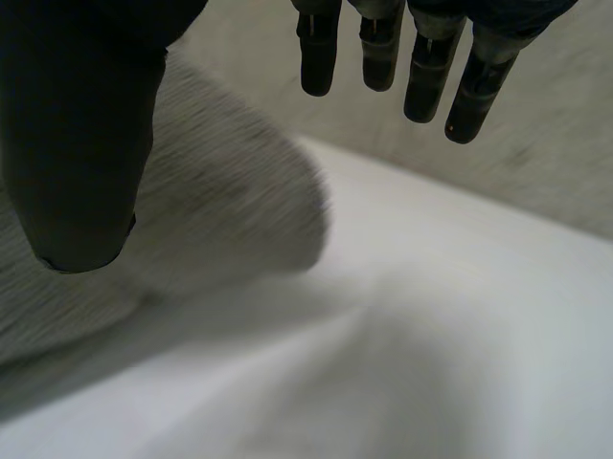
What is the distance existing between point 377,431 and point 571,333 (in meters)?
0.186

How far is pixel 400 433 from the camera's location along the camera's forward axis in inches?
6.83

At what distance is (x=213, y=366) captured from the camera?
191mm

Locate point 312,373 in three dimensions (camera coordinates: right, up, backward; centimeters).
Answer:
(0.5, -7.7, -19.7)

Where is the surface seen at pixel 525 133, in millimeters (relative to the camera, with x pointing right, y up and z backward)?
(305, 128, -513)

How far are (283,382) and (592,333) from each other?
23.7 centimetres

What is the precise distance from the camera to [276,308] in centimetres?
24.0

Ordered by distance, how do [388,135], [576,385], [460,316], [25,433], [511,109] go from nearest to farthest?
[25,433] → [576,385] → [460,316] → [511,109] → [388,135]

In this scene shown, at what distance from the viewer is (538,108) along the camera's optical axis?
497 millimetres

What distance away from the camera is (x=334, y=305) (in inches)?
9.95

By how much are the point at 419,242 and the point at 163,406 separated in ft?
0.894

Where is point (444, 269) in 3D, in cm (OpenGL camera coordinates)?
(12.2, -3.7, -32.4)

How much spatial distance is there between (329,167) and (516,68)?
0.929ft

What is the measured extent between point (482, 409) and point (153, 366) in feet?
0.551

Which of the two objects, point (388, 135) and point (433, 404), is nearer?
point (433, 404)

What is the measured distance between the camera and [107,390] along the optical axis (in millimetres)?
169

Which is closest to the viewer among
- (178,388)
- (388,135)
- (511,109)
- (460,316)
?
(178,388)

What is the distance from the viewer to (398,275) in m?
0.300

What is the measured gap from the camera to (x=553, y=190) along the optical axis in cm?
51.0

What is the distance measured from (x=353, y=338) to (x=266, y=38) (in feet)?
2.251

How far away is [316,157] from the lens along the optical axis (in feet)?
1.979

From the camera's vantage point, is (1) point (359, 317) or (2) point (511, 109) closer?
(1) point (359, 317)

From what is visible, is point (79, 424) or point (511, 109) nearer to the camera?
point (79, 424)
